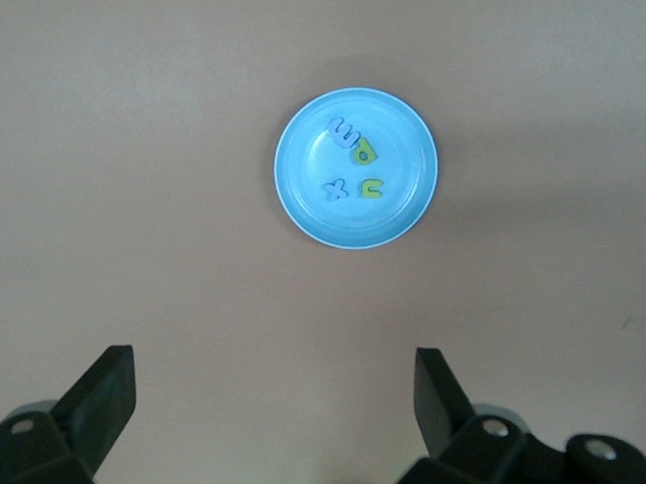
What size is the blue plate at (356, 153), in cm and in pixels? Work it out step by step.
True span ≈ 19.9 cm
Edge pixels: (275, 168), (437, 168)
Span in the image = 437 − 275 = 162 px
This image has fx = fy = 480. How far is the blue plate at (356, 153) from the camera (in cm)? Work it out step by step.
Depth = focal length × true span ÷ span in the image = 480 × 19.9 ÷ 162 = 59.0 cm
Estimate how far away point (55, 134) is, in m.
0.611
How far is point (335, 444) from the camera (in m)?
0.680
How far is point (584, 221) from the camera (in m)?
0.612
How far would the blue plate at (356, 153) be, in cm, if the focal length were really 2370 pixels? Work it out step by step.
Depth = focal length × true span ÷ span in the image = 2370 × 19.9 ÷ 162 = 291.1 cm
